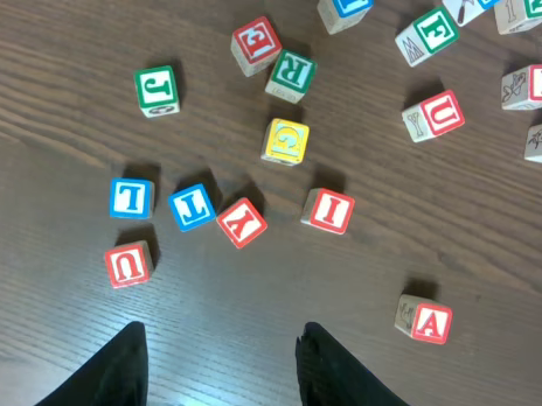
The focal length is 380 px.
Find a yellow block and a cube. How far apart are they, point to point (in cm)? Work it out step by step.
Yellow block: at (289, 133), depth ≈ 30.0 cm
Cube: at (429, 35), depth ≈ 30.3 cm
Offset in the image plane ≈ 14.0 cm
Depth offset = 30.3 − 30.0 = 0.3 cm
Straight-line distance = √(offset in the image plane² + depth offset²) = √(14.0² + 0.3²) = 14.0 cm
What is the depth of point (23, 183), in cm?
32.4
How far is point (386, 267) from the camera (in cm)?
33.6
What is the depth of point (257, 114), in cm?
33.0
